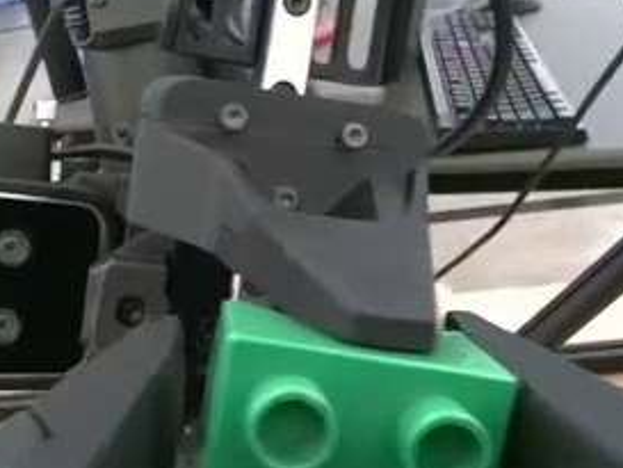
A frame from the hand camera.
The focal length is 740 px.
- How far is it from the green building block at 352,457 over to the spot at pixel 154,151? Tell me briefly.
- Just about 80 millimetres.
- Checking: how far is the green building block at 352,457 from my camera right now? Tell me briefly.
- I'd say 84 millimetres.
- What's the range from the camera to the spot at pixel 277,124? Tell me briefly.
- Looks like 148 millimetres.
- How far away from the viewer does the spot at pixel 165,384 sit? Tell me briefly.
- Around 90 millimetres.
